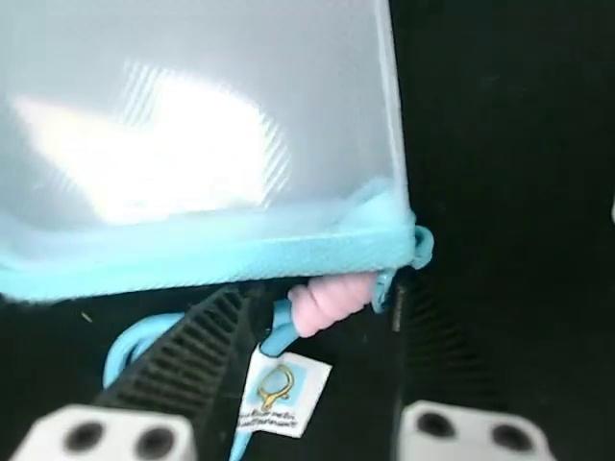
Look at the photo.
Depth difference? the paper tag at (274,389) vs. the surface at (455,400). Measure in centimetres. Return JSON.
=> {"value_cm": 7.0}
Report the depth value at the surface at (446,262). Measure in centimetres. Return JSON.
=> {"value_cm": 13.1}
In this image, is the surface at (197,151) over 7 centimetres away from the camera? Return JSON.
=> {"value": true}
the depth at the surface at (248,103), in centimetres? Return JSON.
=> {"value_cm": 11.8}
In terms of distance from the camera, does the surface at (475,298) exceed the surface at (485,56)? Return JSON.
=> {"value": true}
